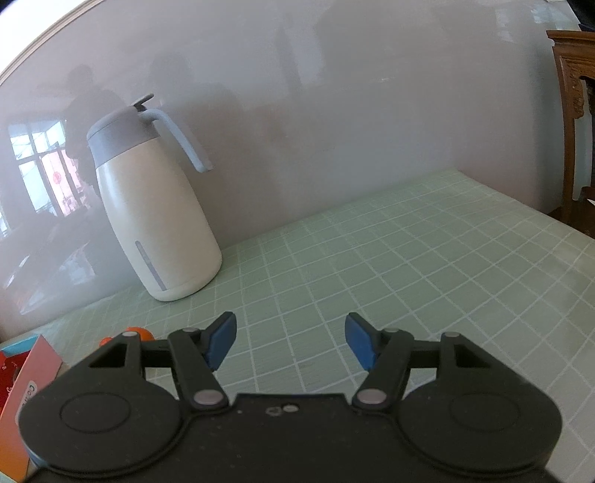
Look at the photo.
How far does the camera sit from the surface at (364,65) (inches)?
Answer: 15.0
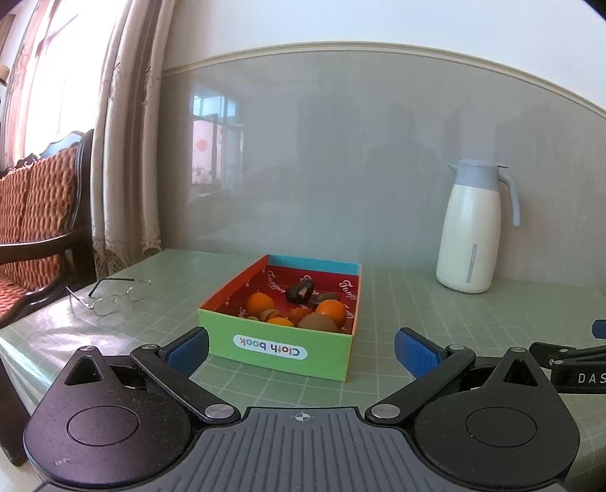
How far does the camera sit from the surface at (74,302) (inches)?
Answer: 14.4
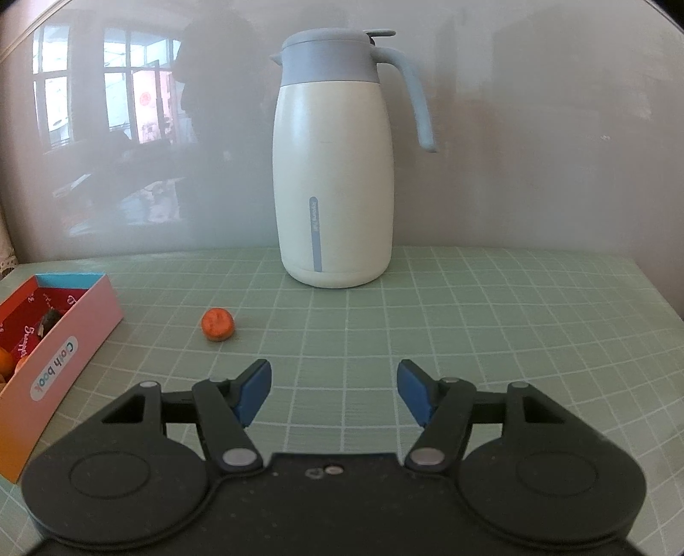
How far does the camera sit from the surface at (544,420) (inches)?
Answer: 2.6
